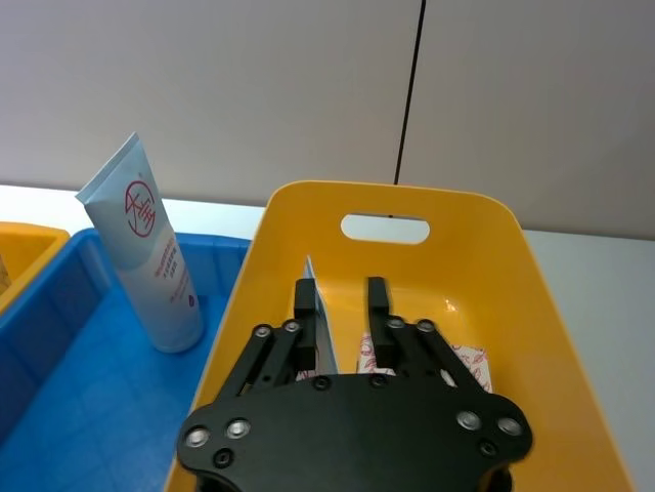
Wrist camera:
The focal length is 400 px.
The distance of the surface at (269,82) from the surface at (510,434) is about forty-one centimetres.
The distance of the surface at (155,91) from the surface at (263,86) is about twelve centimetres.
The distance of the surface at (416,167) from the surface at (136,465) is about forty centimetres.
